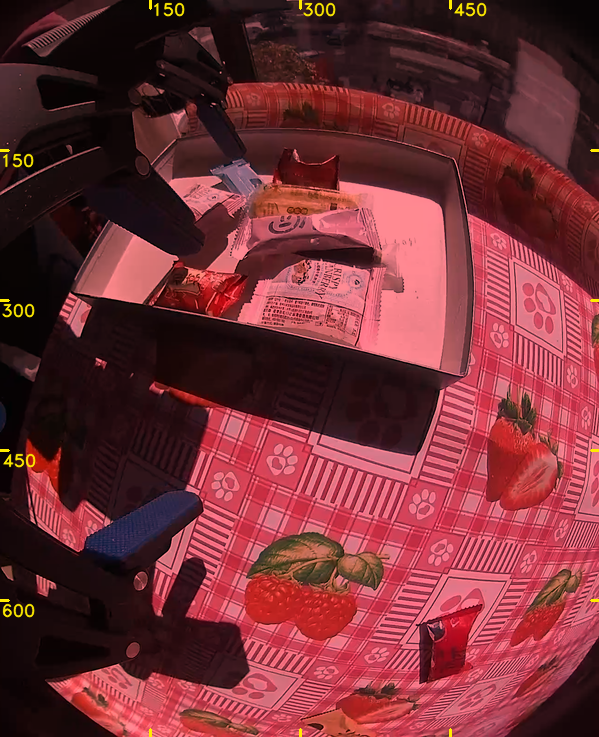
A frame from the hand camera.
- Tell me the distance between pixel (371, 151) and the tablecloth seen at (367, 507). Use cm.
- 29.0 cm.
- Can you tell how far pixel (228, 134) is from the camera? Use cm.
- 14.6 cm.
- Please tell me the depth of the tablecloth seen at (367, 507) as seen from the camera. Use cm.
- 15.3 cm.
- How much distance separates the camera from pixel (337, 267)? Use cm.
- 16.7 cm.
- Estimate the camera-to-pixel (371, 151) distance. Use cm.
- 19.6 cm.
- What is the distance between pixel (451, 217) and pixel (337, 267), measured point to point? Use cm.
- 11.9 cm.
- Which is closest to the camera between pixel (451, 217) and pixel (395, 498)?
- Pixel (395, 498).
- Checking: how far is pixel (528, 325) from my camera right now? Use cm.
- 16.2 cm.
